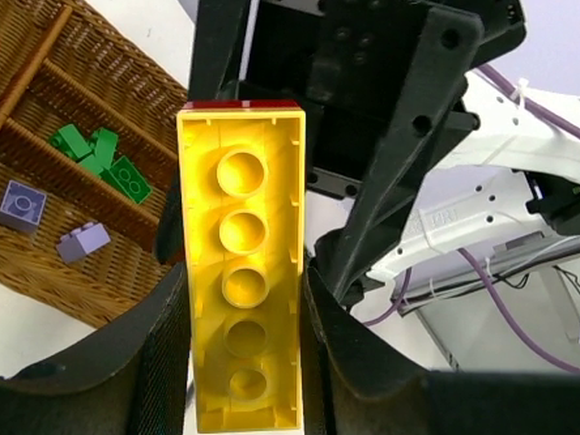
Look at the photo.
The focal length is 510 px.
[request] From where this photo was taken, how far away is the surface at (467, 272)? Tell me briefly.
[reply] Depth: 36.4 inches.
[request] Of the surface at (22, 213) and the surface at (252, 156), which is a longer way from the camera? Tell me briefly.
[reply] It's the surface at (22, 213).
[request] How far is the surface at (346, 327) from me, looking through this camera? Tell me briefly.
[reply] I'd estimate 3.9 inches.
[request] What's the distance from my viewpoint to the surface at (502, 227)? Tell me briefly.
[reply] 20.8 inches or so.
[request] In this picture, how far from the camera is the surface at (226, 242)? Tell me briefly.
[reply] About 5.3 inches.
